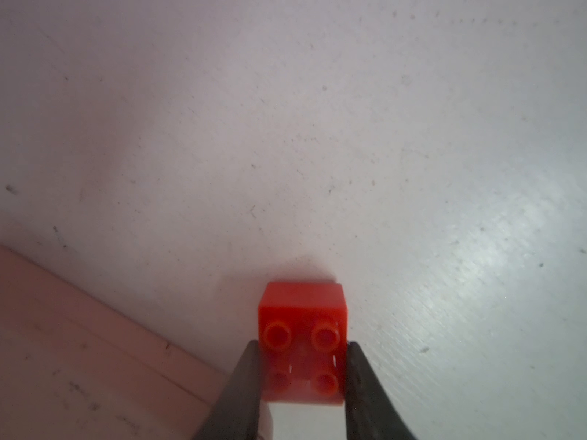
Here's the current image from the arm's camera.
the spot at (129, 255) camera range	11 cm.
the spot at (73, 106) camera range	10 cm.
the spot at (303, 288) camera range	10 cm.
the spot at (275, 77) camera range	9 cm.
the spot at (119, 286) camera range	12 cm.
the spot at (482, 415) camera range	11 cm.
